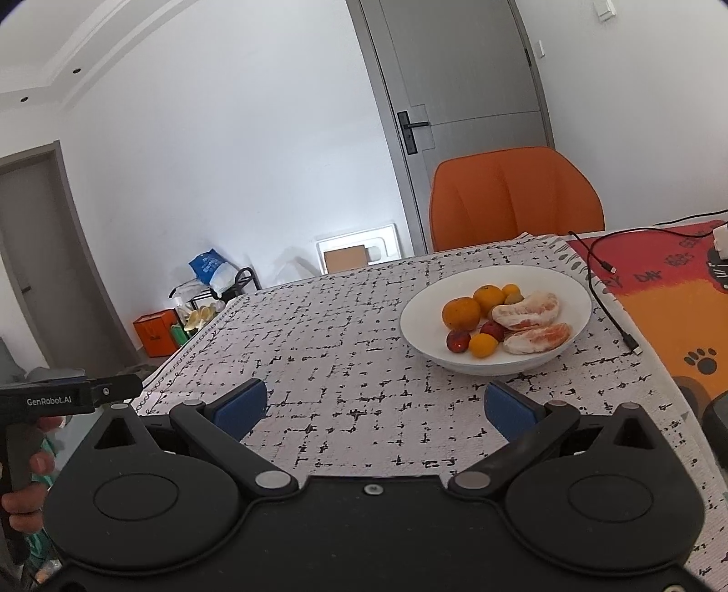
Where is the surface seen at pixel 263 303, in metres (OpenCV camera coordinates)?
(-0.213, 0.004, 0.629)

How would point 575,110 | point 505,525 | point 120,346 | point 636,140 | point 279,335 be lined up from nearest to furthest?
1. point 505,525
2. point 279,335
3. point 636,140
4. point 575,110
5. point 120,346

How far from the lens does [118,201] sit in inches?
75.34

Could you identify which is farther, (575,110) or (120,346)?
(120,346)

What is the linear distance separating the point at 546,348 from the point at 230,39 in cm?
216.6

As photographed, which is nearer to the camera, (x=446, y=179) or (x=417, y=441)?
(x=417, y=441)

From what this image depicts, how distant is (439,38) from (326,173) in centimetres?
96.3

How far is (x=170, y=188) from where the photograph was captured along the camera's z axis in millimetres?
1856

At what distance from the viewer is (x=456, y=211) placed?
781 millimetres

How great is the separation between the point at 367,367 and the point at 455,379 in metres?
0.098

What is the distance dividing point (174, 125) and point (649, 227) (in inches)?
92.82

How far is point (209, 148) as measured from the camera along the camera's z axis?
5.652 feet

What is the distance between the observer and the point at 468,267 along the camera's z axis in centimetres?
51.0

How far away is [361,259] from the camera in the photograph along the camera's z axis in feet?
6.097

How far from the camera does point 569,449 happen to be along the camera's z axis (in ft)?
0.248

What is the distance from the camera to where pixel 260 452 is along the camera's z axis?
27.5 centimetres

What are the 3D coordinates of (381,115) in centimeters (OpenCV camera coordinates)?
(3.7, -94.2, 155.1)
